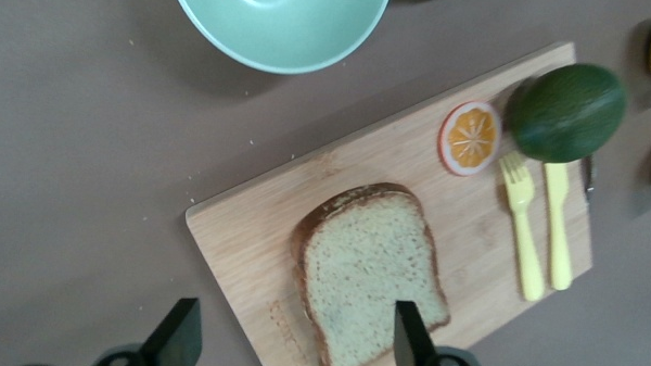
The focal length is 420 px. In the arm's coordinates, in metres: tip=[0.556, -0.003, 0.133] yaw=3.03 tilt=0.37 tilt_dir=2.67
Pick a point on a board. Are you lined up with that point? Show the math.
Board: pixel (250, 239)
Where the gripper would land: (245, 212)
Offset right in the image ≈ 0.002 m
Offset up in the image ≈ -0.020 m
Image right, in the arm's axes = (cos(yaw), sin(yaw)) = (cos(3.03), sin(3.03)) = (-0.994, 0.111)
Image up, in the arm's axes = (-sin(yaw), cos(yaw)) = (-0.111, -0.994)
Move = offset right · image right + offset up · image up = 0.002 · (-0.994, 0.111) + (-0.020) · (-0.111, -0.994) = (0.000, 0.020) m
Target = tip + move = (0.556, -0.003) + (0.000, 0.020) = (0.556, 0.017) m
Length of the move = √(0.000² + 0.020²) = 0.02000 m
Lined up (within 0.02 m)? 0.02000 ≥ 0.02, so no
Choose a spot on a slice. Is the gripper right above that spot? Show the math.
Slice: pixel (368, 276)
Where the gripper would land: (245, 212)
Offset right in the image ≈ 0.086 m
Offset up in the image ≈ -0.059 m
Image right, in the arm's axes = (cos(yaw), sin(yaw)) = (cos(3.03), sin(3.03)) = (-0.994, 0.111)
Image up, in the arm's axes = (-sin(yaw), cos(yaw)) = (-0.111, -0.994)
Move = offset right · image right + offset up · image up = 0.086 · (-0.994, 0.111) + (-0.059) · (-0.111, -0.994) = (-0.079, 0.068) m
Target = tip + move = (0.556, -0.003) + (-0.079, 0.068) = (0.477, 0.065) m
Length of the move = √((-0.079)² + 0.068²) = 0.104 m
Lined up (within 0.02 m)? 0.104 ≥ 0.02, so no
